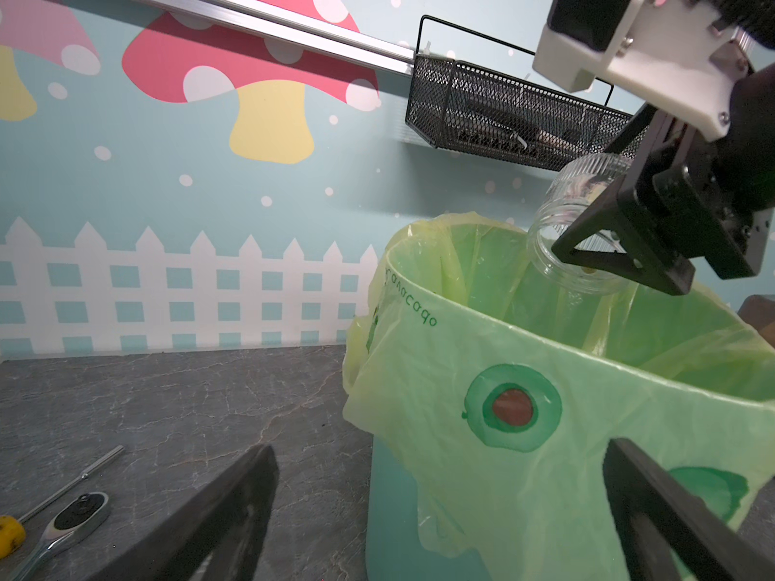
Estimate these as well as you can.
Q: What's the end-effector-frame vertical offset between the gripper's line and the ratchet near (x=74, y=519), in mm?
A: 181 millimetres down
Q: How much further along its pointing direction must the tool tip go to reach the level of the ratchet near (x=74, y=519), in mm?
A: roughly 86 millimetres
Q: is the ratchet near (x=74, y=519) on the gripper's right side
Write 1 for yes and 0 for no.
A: 0
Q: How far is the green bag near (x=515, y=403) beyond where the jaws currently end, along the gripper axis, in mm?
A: roughly 38 millimetres
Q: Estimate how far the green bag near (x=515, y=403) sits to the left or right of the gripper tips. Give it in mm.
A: 33 millimetres to the right
